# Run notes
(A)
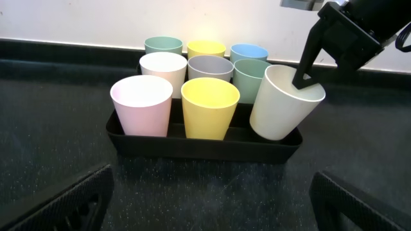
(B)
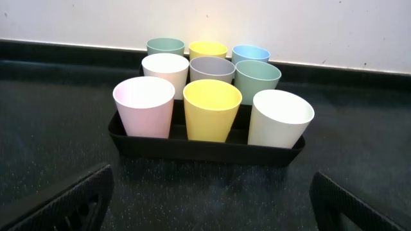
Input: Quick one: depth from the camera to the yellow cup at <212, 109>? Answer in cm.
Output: 24.3 centimetres
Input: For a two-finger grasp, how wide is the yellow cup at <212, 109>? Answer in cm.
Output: 6.7 centimetres
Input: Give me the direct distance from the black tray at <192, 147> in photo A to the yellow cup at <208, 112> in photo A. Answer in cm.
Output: 5.6 centimetres
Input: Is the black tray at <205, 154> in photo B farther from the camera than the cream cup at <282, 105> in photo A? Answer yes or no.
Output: yes
